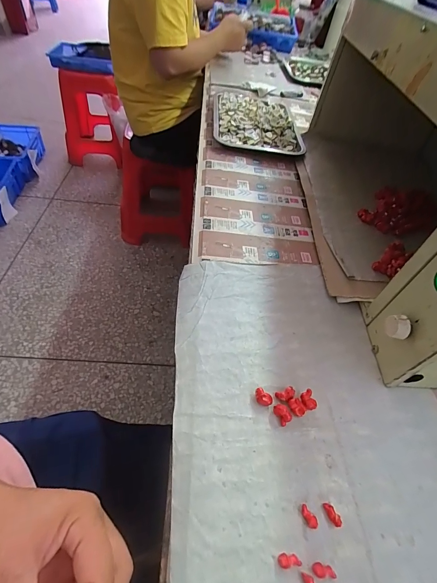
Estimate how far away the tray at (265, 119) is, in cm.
75.3
